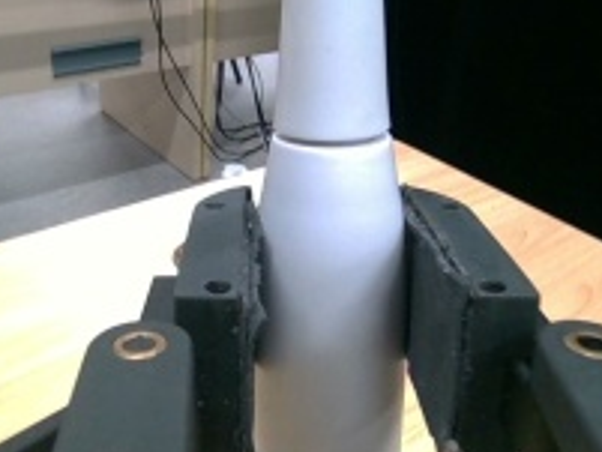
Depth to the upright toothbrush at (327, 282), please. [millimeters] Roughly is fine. I'd say 93 mm.
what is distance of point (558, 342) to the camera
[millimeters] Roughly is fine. 73 mm, roughly.
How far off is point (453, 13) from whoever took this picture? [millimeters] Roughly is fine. 1055 mm.
